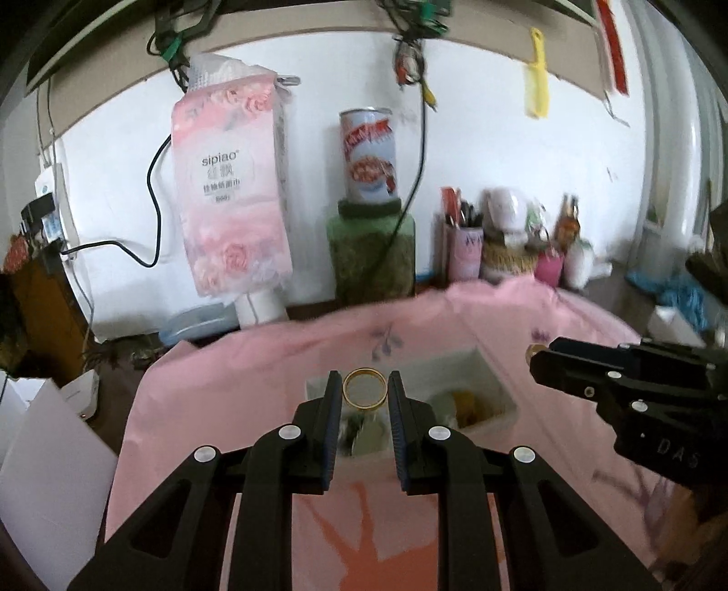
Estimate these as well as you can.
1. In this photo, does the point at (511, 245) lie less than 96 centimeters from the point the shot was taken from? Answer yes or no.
Yes
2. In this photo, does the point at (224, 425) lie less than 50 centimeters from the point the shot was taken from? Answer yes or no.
Yes
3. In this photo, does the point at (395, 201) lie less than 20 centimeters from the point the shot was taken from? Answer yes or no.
No
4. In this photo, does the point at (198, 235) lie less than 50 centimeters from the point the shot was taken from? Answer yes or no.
Yes
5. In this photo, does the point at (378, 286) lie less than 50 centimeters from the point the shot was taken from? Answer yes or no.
Yes
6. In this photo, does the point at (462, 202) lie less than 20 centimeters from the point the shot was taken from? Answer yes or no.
No
